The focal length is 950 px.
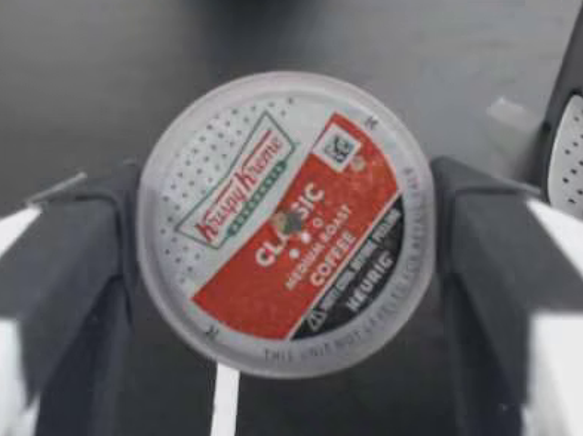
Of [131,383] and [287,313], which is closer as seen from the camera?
[287,313]

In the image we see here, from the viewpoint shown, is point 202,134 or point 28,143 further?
point 28,143

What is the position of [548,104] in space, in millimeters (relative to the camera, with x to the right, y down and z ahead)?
(148, -66, 548)

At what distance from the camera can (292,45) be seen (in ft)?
1.82

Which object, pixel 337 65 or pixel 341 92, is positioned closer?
pixel 341 92

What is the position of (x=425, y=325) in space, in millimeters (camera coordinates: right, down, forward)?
(59, 48, 424)

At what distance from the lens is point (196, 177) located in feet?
0.40

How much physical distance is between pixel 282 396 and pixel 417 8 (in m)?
0.31

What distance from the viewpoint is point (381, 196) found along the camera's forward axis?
4.73 inches

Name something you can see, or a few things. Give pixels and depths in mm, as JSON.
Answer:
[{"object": "coffee capsule", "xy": [288, 224], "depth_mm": 121}]

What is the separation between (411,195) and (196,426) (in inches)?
10.77

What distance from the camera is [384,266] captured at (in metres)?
0.12

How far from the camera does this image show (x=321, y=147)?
0.393ft

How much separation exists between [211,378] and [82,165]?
138 millimetres

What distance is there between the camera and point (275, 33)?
0.56m

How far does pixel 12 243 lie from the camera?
0.293 feet

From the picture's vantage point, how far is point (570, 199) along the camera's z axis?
44.7 cm
